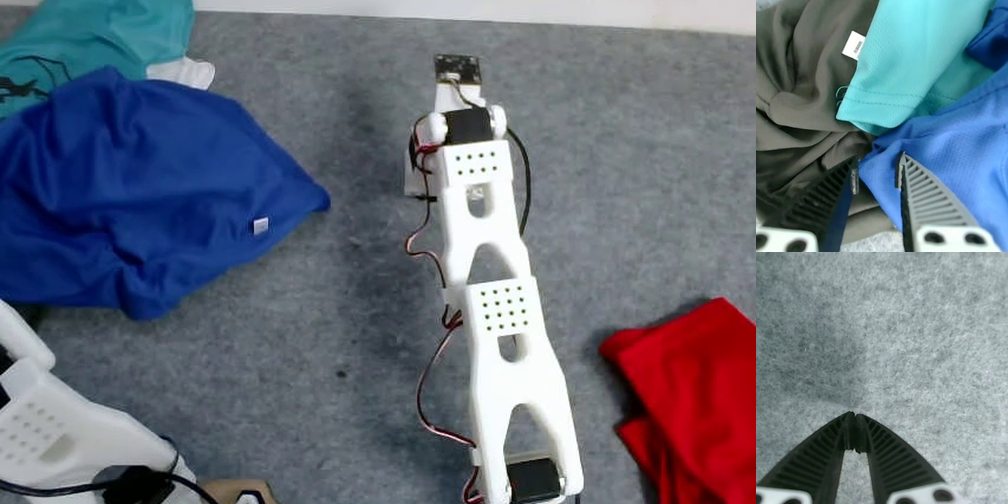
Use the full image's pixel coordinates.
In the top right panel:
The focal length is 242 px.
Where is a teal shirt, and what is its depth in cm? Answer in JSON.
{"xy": [914, 56], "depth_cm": 12.3}
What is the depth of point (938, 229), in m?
0.077
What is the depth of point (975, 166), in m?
0.119
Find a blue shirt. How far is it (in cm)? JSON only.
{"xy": [977, 158], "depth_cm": 11.9}
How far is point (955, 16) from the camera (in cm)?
12.4
